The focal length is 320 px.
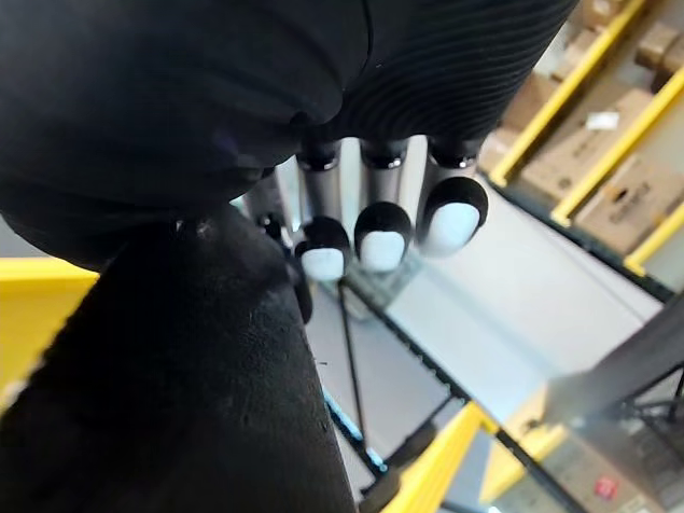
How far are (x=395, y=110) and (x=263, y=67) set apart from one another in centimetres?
3.9

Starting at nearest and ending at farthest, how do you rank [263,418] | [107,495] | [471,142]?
1. [107,495]
2. [263,418]
3. [471,142]

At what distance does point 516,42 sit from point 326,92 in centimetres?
3.9

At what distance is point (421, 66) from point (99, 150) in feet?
0.198

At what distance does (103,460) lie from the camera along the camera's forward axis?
0.044m

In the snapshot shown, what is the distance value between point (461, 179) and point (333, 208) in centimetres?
4.8

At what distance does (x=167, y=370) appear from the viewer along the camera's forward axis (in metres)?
0.058

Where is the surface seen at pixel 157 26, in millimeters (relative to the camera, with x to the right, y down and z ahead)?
(-22, -28, 40)

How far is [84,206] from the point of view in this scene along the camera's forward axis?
6.0cm

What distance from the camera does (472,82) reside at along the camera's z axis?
2.84 inches

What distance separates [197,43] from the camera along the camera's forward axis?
1.67 inches

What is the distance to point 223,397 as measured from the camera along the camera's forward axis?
2.36 inches

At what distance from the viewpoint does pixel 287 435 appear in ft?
0.205

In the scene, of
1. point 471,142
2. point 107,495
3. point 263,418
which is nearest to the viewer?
point 107,495

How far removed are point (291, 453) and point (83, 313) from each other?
0.160 ft

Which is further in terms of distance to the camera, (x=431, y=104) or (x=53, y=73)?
(x=431, y=104)

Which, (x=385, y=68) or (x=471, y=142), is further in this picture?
(x=471, y=142)

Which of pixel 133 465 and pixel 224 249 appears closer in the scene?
pixel 133 465

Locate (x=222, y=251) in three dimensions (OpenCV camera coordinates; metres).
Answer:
(-0.028, -0.001, 0.076)

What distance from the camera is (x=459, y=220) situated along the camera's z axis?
10.8 cm

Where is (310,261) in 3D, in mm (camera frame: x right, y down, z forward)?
(-12, 2, 121)

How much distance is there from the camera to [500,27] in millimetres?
64
